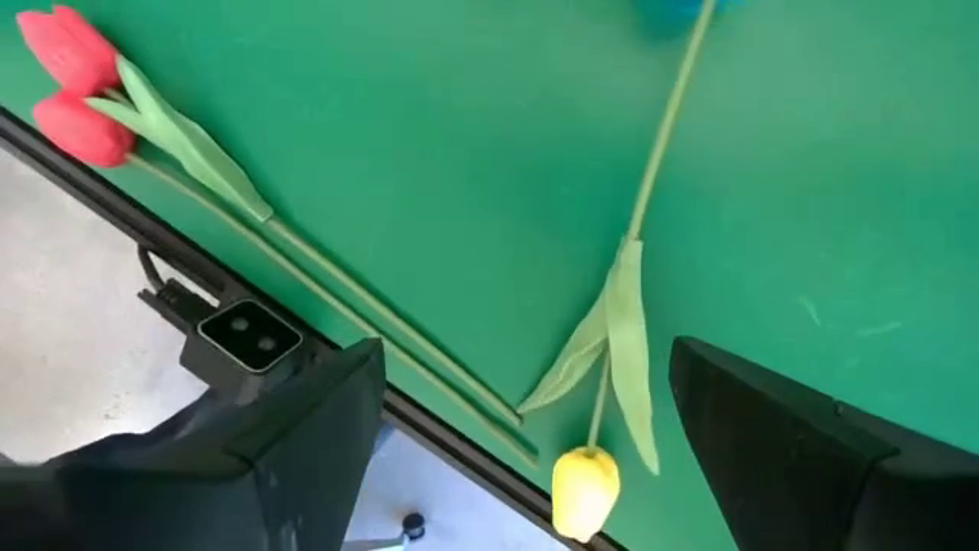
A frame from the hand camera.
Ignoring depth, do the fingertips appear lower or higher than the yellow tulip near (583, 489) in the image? Higher.
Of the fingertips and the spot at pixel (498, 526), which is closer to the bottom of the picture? The spot at pixel (498, 526).
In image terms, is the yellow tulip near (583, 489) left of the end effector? Nope.
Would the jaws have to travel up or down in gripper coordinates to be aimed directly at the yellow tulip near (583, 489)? Down.
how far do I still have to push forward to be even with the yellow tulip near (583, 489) Roughly 11.0 cm.
